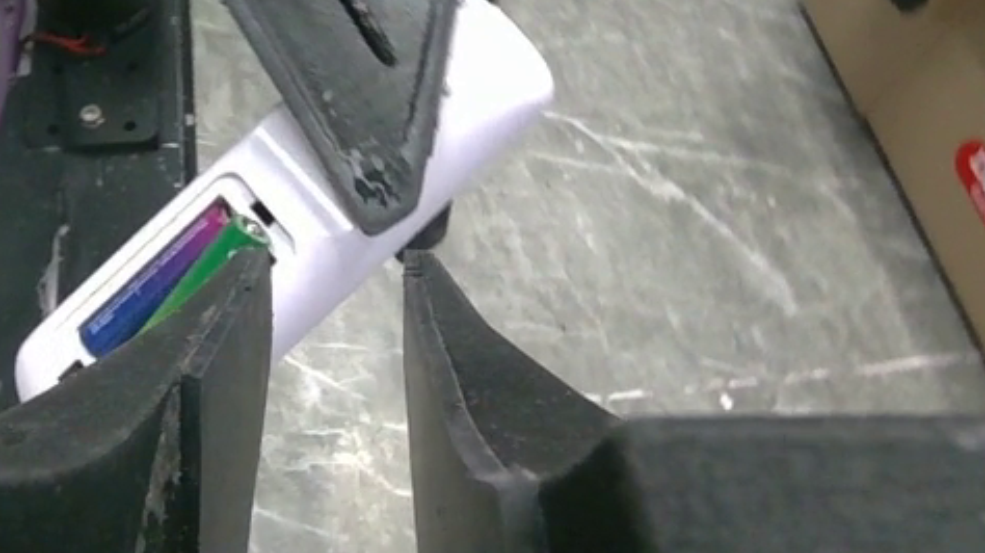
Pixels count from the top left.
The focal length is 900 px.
how far do the fingers have to go forward to get to the slim white plastic remote control
Report lengths in m. Roughly is fine.
Answer: About 0.04 m, forward only.
To grab the slim white plastic remote control, do I steer left or right?
Answer: Should be left.
